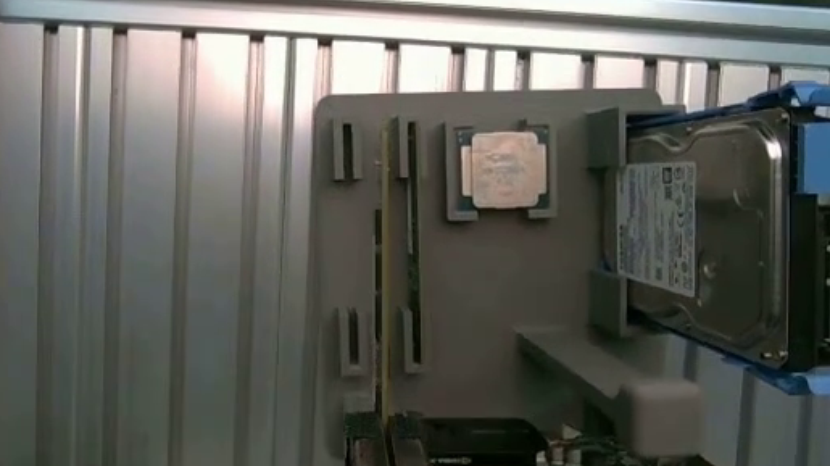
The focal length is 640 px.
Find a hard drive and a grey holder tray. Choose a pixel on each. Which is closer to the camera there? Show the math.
Hard drive: pixel (721, 234), depth ≈ 26.6 cm
Grey holder tray: pixel (502, 318), depth ≈ 38.1 cm
Depths: 26.6 < 38.1
Answer: hard drive
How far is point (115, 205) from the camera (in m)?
0.37
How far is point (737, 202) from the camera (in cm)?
25.7
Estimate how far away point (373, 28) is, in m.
0.38
